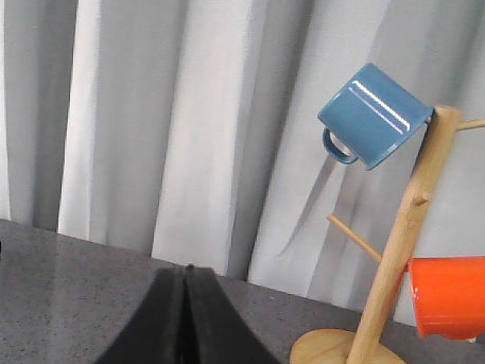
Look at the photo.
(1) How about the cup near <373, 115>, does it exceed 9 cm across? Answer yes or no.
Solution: No.
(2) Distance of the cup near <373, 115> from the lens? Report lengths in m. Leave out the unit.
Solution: 0.428
